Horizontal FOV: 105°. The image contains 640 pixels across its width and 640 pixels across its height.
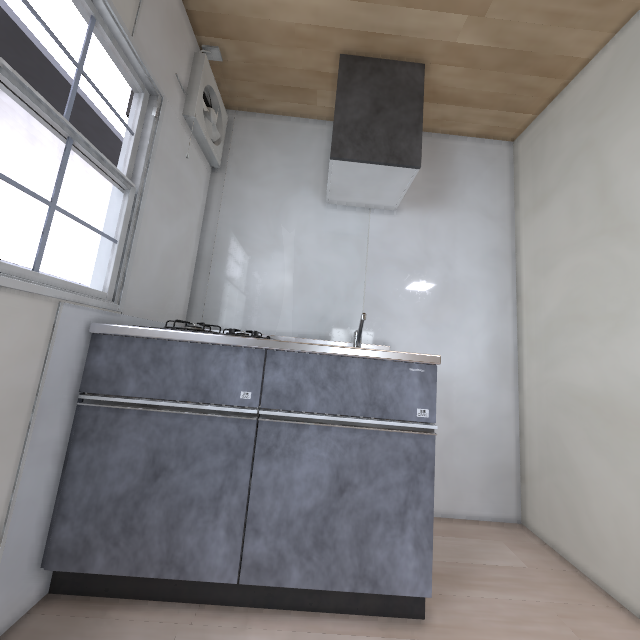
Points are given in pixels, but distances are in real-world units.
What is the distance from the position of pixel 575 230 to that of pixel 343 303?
3.926 feet

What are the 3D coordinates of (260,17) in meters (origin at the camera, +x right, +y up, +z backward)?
(-0.283, 1.440, -1.154)

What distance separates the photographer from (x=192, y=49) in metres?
1.24

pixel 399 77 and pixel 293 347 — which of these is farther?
pixel 399 77

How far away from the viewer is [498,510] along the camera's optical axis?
4.379 feet

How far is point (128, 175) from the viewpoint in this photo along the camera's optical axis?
964 millimetres

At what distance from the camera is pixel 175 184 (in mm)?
1203

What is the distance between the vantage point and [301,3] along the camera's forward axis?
1.09 metres

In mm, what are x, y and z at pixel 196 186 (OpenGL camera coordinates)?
(-712, 769, -1398)

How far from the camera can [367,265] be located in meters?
1.50

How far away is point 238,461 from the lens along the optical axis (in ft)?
2.56

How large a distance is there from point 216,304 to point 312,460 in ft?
3.39

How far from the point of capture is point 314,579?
74.4 centimetres

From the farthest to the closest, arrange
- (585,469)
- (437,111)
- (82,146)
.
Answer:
(437,111)
(585,469)
(82,146)

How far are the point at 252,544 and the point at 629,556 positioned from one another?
1365 millimetres

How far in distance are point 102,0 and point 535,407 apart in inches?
95.56

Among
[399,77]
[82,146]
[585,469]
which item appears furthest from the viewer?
[399,77]

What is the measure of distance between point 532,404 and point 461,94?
1.80 meters

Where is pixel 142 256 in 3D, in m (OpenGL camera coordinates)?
(-0.752, 0.269, -1.027)

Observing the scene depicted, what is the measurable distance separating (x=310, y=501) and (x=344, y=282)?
3.574 ft

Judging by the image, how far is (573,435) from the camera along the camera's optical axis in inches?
43.89

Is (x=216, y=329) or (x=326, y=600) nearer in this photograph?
(x=326, y=600)

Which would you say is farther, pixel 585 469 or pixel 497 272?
pixel 497 272
